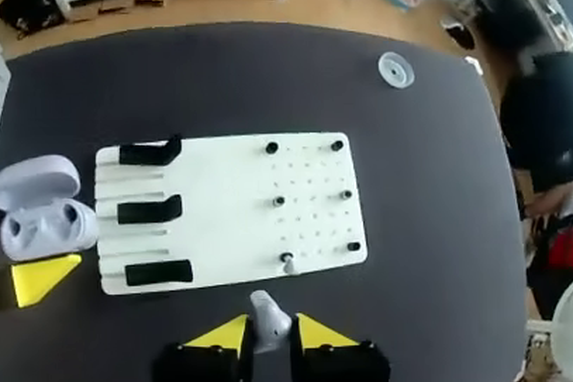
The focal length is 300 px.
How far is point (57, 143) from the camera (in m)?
0.275
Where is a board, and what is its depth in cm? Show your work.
Pixel: (230, 212)
Opposite edges: (219, 135), (236, 283)
Apparent size = √((236 − 219)² + (283 − 135)²) = 149 px
True size ≈ 16.1 cm
Depth = focal length × true size ÷ apparent size = 300 × 16.1 ÷ 149 = 32.4 cm
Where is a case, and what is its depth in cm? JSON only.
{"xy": [47, 229], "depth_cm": 10.1}
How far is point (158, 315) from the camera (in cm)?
27.8
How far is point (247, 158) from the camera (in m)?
0.322
